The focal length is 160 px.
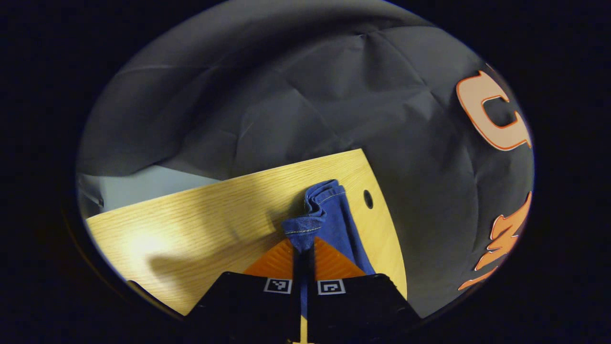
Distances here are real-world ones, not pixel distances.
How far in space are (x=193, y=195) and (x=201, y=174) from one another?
870mm

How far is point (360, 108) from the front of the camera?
417 mm

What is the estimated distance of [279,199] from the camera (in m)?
0.196

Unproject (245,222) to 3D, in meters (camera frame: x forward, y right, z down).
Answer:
(0.152, -0.067, 0.058)

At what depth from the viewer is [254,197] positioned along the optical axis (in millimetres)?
173

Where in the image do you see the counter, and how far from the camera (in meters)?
(200, 224), 0.118 meters

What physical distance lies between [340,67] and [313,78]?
0.095 metres

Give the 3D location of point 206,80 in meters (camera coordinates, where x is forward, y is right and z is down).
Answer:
(0.243, -0.246, -0.269)

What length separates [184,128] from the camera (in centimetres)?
38.0

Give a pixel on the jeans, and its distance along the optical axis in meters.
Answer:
(329, 224), 0.218 meters

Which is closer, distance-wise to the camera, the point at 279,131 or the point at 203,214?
the point at 203,214

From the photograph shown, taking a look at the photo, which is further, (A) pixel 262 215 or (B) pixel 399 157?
(B) pixel 399 157

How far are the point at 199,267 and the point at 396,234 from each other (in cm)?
61.8

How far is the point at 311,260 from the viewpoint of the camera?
99mm

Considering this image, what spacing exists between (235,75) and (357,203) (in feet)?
1.588

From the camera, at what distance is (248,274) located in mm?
74

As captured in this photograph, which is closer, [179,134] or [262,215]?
[262,215]

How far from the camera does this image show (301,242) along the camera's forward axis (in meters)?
0.126

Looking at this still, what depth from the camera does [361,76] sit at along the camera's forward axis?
0.347 m
